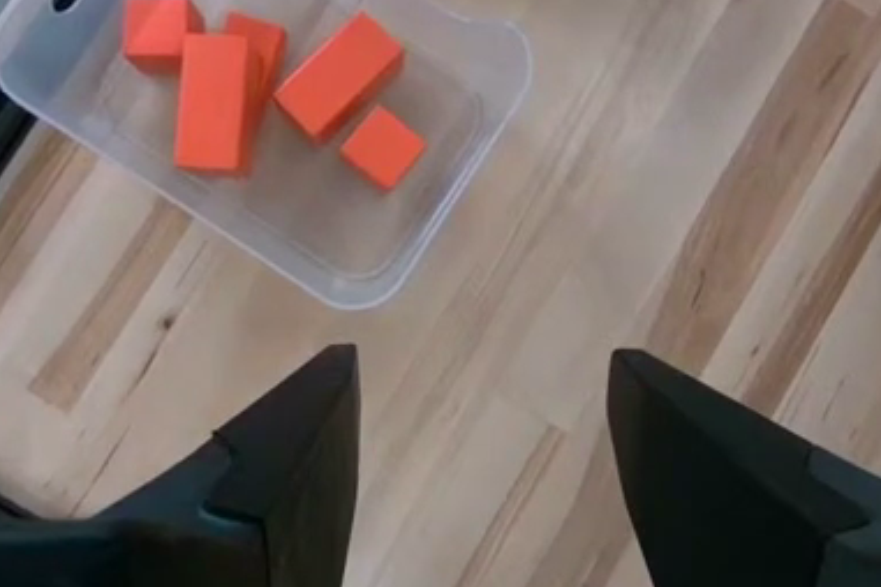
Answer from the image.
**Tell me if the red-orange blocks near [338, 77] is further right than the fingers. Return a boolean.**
False

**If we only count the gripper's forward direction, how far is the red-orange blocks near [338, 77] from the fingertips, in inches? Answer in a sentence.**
In the gripper's forward direction, the gap from the tips to the red-orange blocks near [338, 77] measures 10.5 in.

